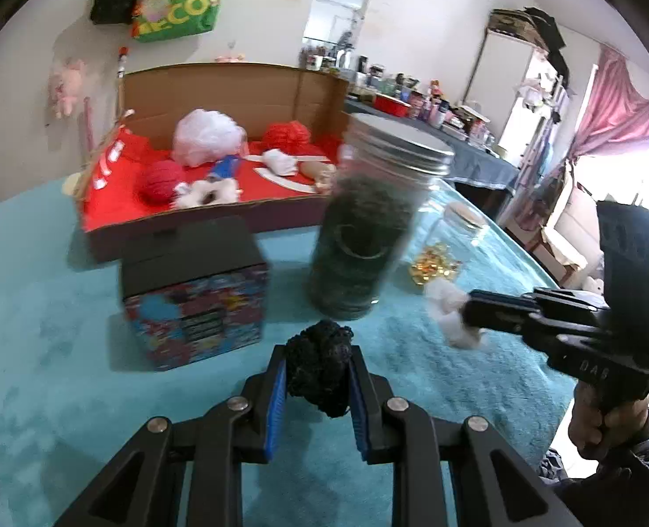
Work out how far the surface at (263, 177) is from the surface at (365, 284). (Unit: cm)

21.5

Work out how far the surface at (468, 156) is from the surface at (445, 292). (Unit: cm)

115.1

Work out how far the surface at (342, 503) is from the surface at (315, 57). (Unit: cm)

150.1

